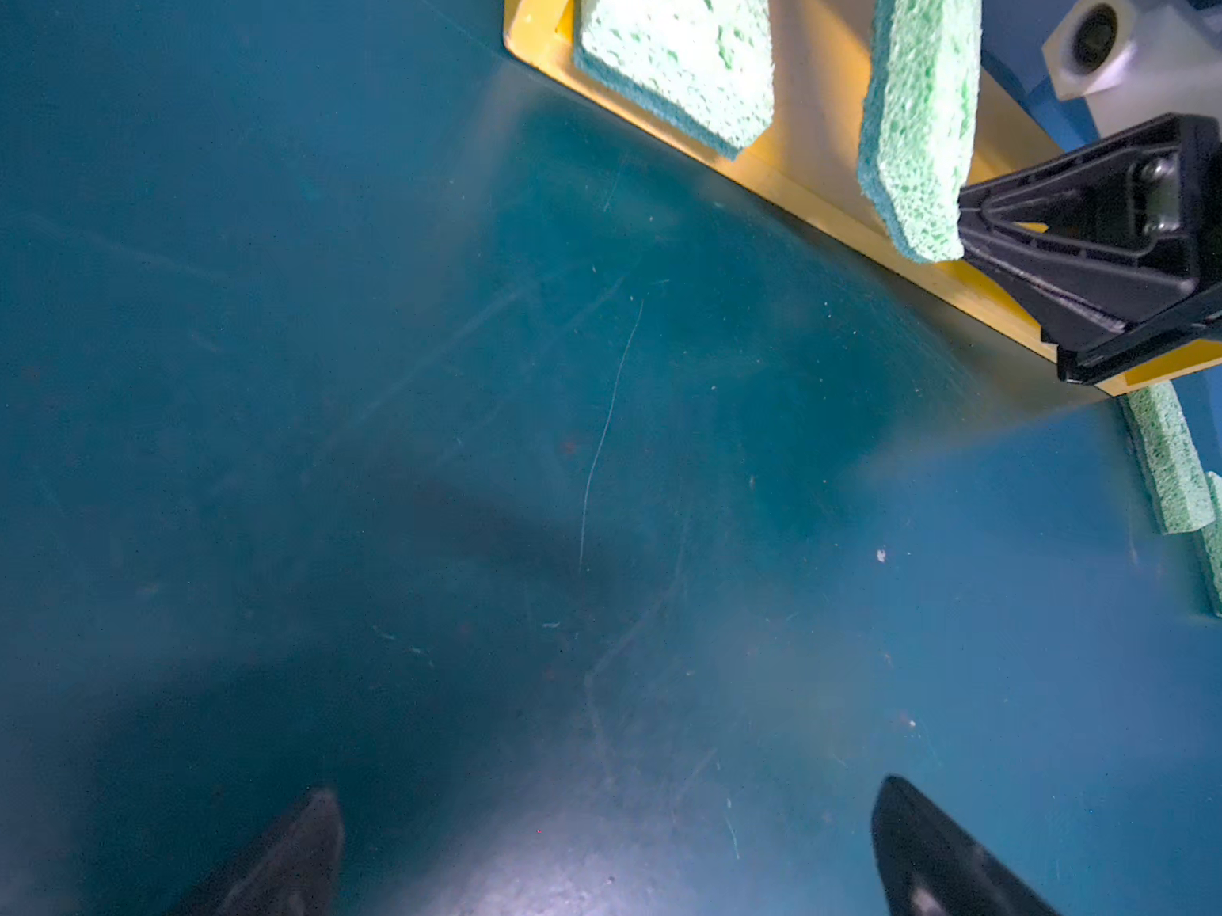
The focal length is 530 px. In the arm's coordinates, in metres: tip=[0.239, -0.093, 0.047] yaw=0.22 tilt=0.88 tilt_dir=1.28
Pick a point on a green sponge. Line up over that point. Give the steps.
Green sponge: pixel (926, 43)
Spot straight below the gripper: (517, 755)
Error right in the picture ≈ 0.092 m
Error up in the picture ≈ 0.185 m
Picture right, in the arm's axes = (cos(yaw), sin(yaw)) = (cos(0.22), sin(0.22)) = (0.976, 0.218)
Picture up, in the arm's axes = (-sin(yaw), cos(yaw)) = (-0.218, 0.976)
Move = error right · picture right + error up · picture up = 0.092 · (0.976, 0.218) + 0.185 · (-0.218, 0.976) = (0.049, 0.201) m
New position = tip + move = (0.239, -0.093) + (0.049, 0.201) = (0.288, 0.108) m
Length of the move = √(0.049² + 0.201²) = 0.207 m
Already lined up (within 0.02 m)? 0.207 ≥ 0.02, so no
